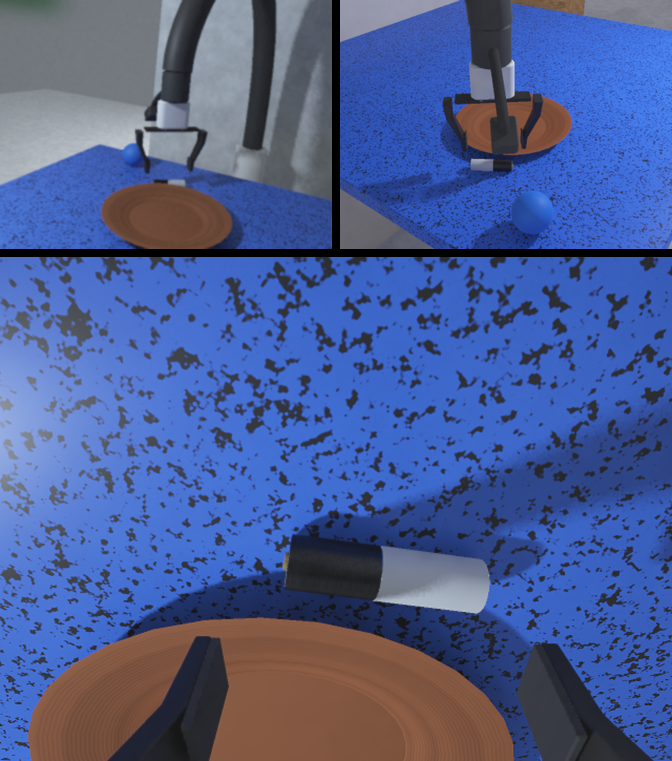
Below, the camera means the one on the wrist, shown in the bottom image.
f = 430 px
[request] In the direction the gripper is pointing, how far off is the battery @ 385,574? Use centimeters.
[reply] 2.5
